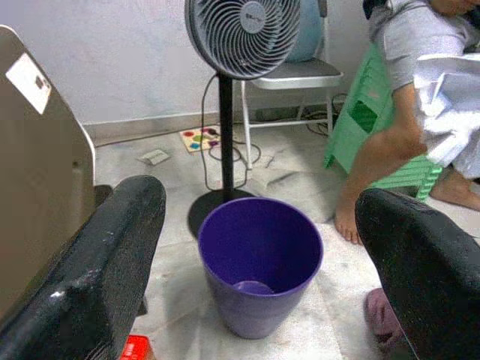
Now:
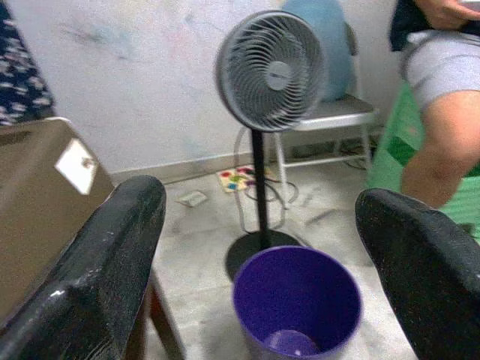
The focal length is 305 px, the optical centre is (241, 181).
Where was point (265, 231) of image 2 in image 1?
[229, 188]
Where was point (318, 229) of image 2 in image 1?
[279, 189]
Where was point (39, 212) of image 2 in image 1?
out of view
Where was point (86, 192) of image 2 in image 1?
[43, 113]
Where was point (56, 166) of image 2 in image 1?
[7, 74]
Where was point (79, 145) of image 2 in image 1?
[31, 63]
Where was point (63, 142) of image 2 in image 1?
[12, 52]
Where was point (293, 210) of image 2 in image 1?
[256, 171]
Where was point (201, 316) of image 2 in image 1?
[163, 270]
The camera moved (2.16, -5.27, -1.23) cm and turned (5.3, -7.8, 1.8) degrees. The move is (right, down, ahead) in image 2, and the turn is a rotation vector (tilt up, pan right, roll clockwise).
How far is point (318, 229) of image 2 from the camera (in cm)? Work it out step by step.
Match in image 1: (279, 189)
Lens distortion: small
Corrected for the turn = (279, 189) rotated by (-5.3, 7.8, -1.8) degrees = (323, 216)
Parallax in y = 216 − 229 = -13 px
Pixels from centre = 216 − 181 = 35 px
Depth = (focal length × move down − pixels from centre × move ahead) ÷ parallax = (305 × (-5.27) − 35 × (-1.23)) ÷ (-13) = (-1607.35 − (-43.05)) ÷ (-13) = -1564.3 ÷ (-13) = 120.3 cm
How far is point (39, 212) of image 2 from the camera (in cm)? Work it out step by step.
Match in image 1: out of view, so can't triangulate
Depth by eye ≈ 29.5 cm
